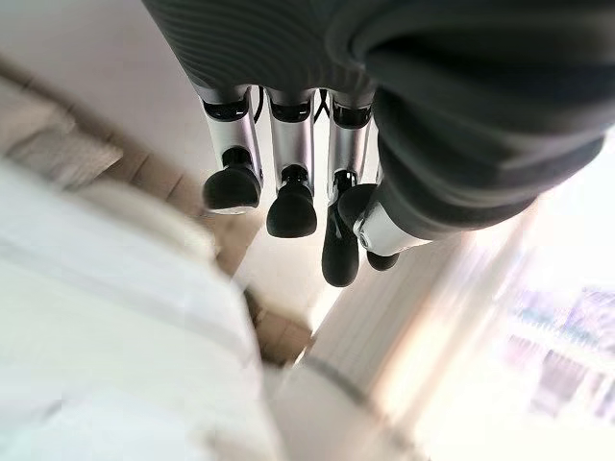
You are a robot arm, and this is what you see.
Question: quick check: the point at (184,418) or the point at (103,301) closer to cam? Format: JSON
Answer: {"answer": "point at (184,418)"}

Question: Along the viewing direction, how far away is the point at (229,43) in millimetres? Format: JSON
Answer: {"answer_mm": 63}

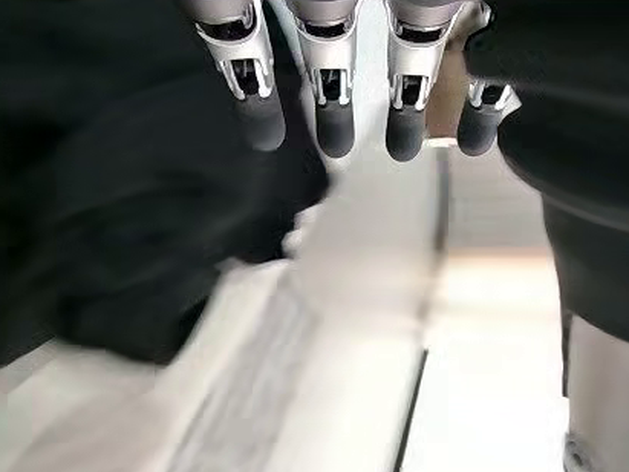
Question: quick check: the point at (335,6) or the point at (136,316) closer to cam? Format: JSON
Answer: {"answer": "point at (335,6)"}

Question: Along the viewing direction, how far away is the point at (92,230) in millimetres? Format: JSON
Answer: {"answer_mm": 279}

